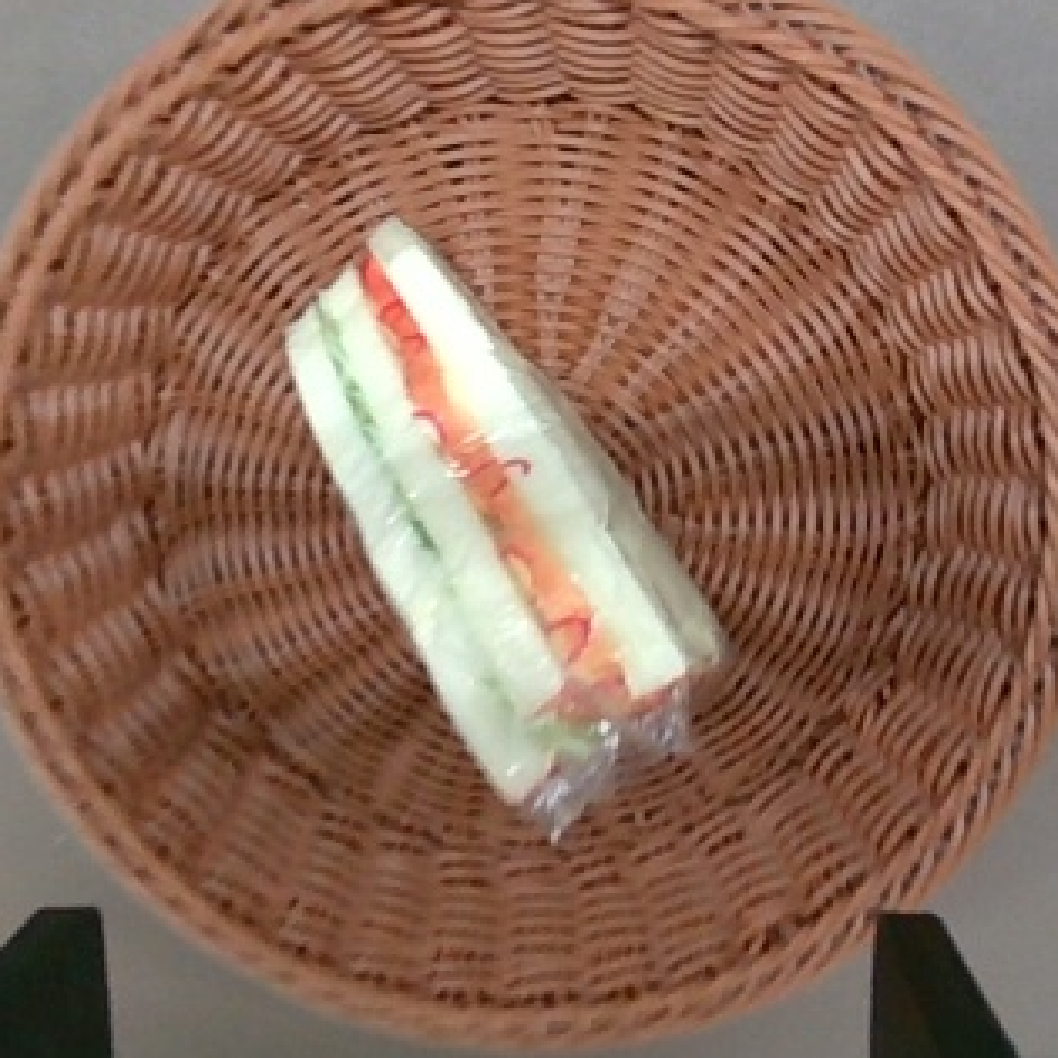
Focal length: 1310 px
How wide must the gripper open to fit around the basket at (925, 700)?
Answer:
Maybe 11.3 inches.
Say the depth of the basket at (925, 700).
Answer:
Somewhere near 14.3 inches.
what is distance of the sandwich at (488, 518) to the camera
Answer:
Depth: 11.2 inches.
